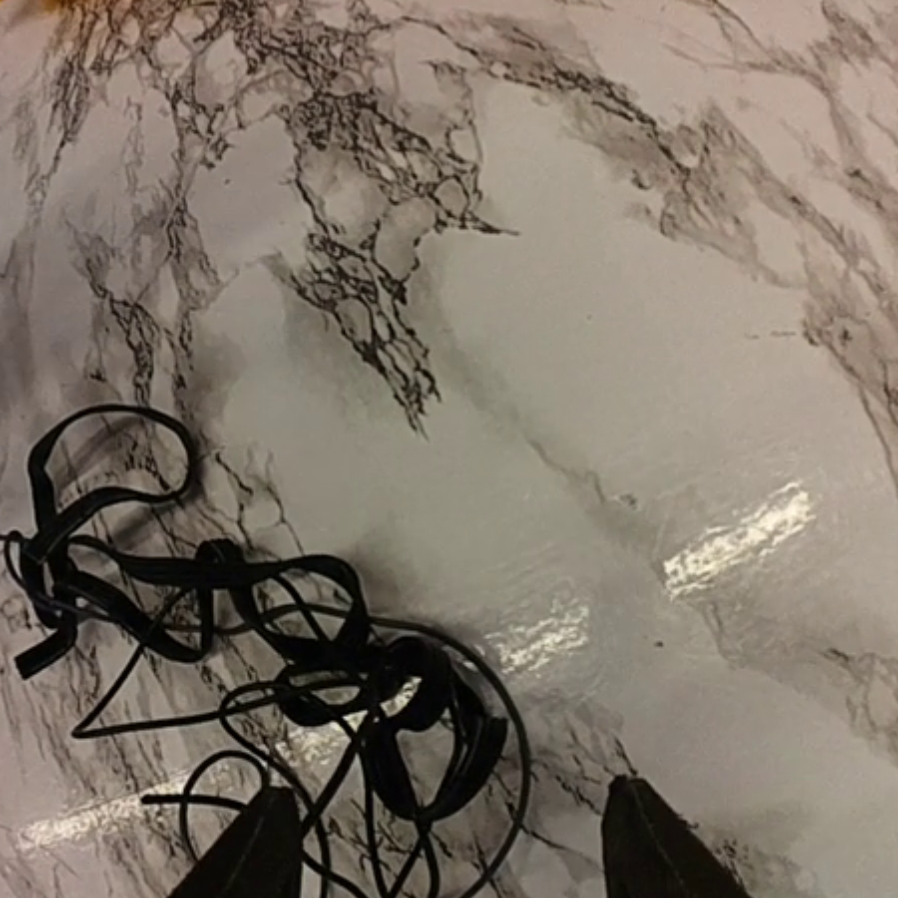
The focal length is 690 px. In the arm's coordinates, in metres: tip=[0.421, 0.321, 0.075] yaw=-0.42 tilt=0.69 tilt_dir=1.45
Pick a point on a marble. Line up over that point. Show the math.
Marble: pixel (661, 332)
Where the gripper would land: (506, 757)
Offset right in the picture: about 0.039 m
Offset up in the picture: about 0.097 m
Picture right, in the arm's axes = (cos(yaw), sin(yaw)) = (cos(-0.42), sin(-0.42)) = (0.913, -0.408)
Picture up, in the arm's axes = (-sin(yaw), cos(yaw)) = (0.408, 0.913)
Move = offset right * picture right + offset up * picture up = 0.039 * (0.913, -0.408) + 0.097 * (0.408, 0.913) = (0.075, 0.073) m
New position = tip + move = (0.421, 0.321) + (0.075, 0.073) = (0.496, 0.394) m
Distance to move = sqrt(0.075^2 + 0.073^2) = 0.105 m
Lined up before moving (within 0.02 m)? 0.105 >= 0.02, so no
